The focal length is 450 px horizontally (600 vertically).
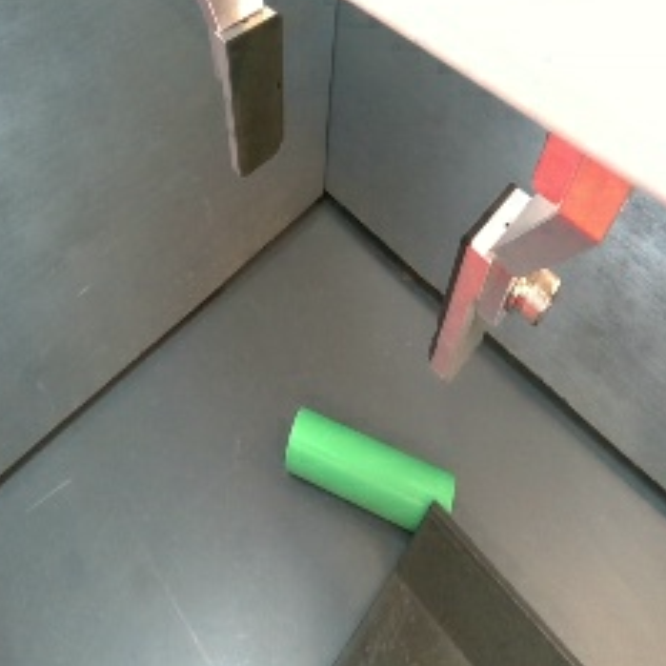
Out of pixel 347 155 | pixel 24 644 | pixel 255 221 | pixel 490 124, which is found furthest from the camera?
pixel 347 155

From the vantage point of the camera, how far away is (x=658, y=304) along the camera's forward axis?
0.956 feet

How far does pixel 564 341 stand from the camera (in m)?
0.316

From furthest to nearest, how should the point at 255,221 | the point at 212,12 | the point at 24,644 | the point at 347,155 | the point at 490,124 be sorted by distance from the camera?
the point at 347,155 → the point at 255,221 → the point at 490,124 → the point at 24,644 → the point at 212,12

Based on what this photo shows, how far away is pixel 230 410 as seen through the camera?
1.031ft

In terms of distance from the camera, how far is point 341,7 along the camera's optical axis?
0.400 m

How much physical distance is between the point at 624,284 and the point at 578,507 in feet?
0.373

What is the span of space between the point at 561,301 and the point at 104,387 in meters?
0.329

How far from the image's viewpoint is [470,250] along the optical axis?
0.112 meters

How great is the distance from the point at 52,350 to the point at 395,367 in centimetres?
24.0

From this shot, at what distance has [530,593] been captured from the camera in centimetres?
26.8

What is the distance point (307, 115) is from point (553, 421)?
26.9 cm

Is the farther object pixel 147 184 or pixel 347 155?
pixel 347 155

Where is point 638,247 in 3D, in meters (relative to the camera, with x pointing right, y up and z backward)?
(0.199, 0.042, -0.296)

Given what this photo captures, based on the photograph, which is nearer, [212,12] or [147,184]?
[212,12]

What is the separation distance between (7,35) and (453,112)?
1.018 feet

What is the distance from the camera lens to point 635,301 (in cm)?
29.7

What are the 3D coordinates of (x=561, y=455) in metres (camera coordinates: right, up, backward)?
(0.155, -0.063, -0.309)

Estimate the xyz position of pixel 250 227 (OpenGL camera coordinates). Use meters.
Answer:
(-0.069, 0.065, -0.366)

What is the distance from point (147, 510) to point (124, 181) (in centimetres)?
17.1

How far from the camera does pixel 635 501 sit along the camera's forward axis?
29.6 cm

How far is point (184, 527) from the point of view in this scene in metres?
0.277

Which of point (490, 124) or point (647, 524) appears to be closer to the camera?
point (647, 524)
